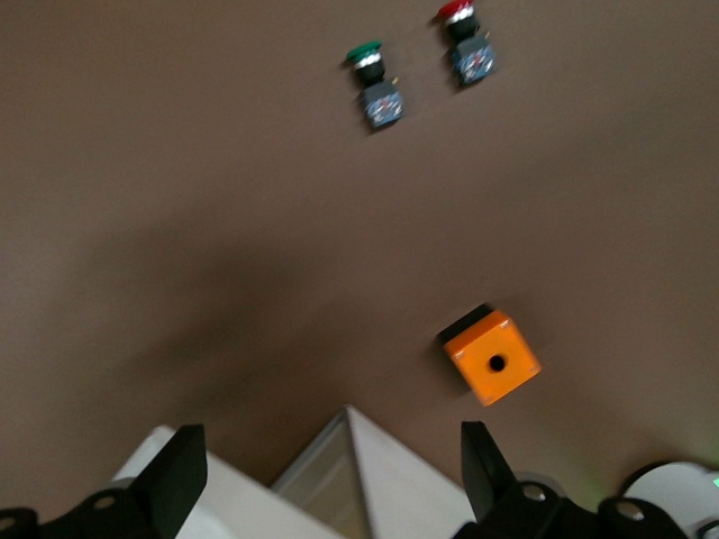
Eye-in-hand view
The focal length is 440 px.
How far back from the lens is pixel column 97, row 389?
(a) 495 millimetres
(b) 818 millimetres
a
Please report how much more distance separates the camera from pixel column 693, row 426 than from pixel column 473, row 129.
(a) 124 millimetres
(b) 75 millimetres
a
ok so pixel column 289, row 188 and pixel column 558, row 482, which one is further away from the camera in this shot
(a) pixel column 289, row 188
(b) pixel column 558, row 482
b
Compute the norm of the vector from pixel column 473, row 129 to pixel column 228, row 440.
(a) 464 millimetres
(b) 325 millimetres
a
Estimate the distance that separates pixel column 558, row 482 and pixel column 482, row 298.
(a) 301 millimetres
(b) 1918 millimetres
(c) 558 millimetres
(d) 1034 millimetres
a
